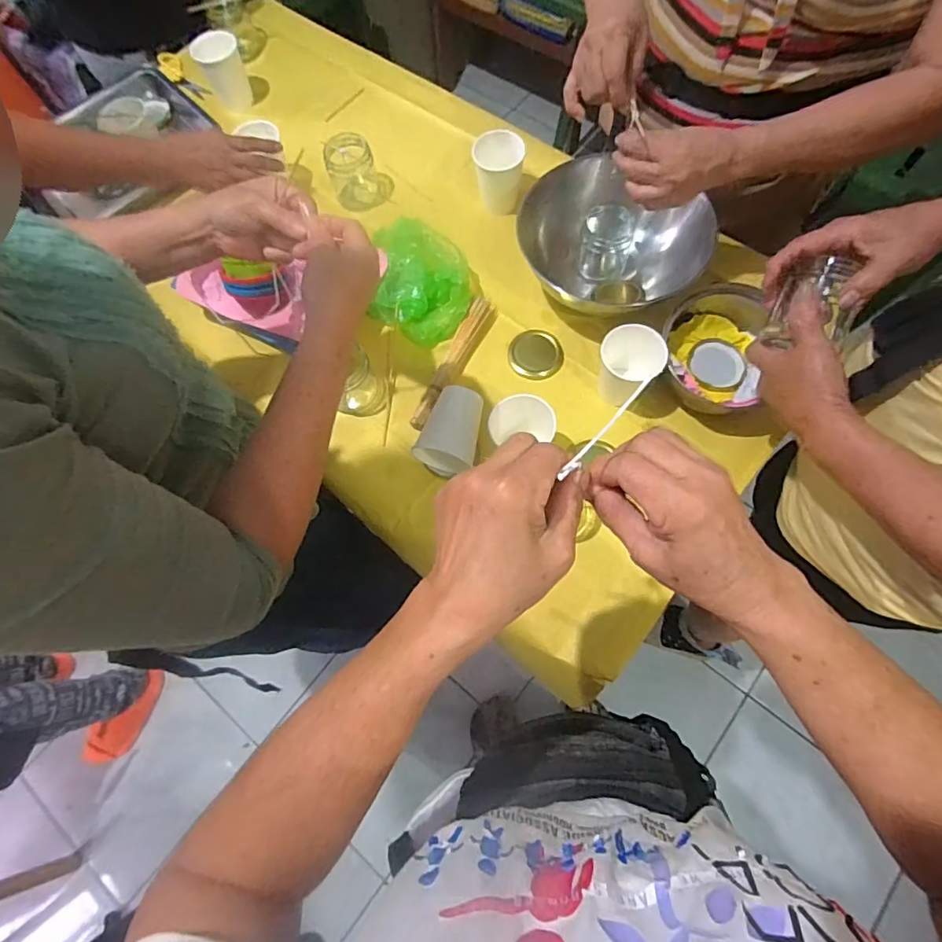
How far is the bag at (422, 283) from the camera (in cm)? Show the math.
Edges: (421, 220), (422, 346)
Actual size ≈ 16.9 cm
Size in the image = √((422 − 421)² + (346 − 220)²) = 126 px
Focal length ≈ 510 px
Depth = focal length × actual size / size in the image = 510 × 16.9 / 126 = 68.4 cm
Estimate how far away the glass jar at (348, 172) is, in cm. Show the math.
Edges: (348, 132), (348, 210)
Actual size ≈ 11.1 cm
Size in the image = 210 − 132 = 78 px
Depth = focal length × actual size / size in the image = 510 × 11.1 / 78 = 72.6 cm
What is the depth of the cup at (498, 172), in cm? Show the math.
Edges: (506, 129), (492, 213)
Actual size ≈ 11.9 cm
Size in the image = √((506 − 492)² + (213 − 129)²) = 85 px
Depth = focal length × actual size / size in the image = 510 × 11.9 / 85 = 71.4 cm
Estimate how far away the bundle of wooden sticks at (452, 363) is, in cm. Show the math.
Edges: (490, 301), (415, 428)
Actual size ≈ 19.0 cm
Size in the image = √((490 − 415)² + (428 − 301)²) = 147 px
Depth = focal length × actual size / size in the image = 510 × 19.0 / 147 = 65.9 cm
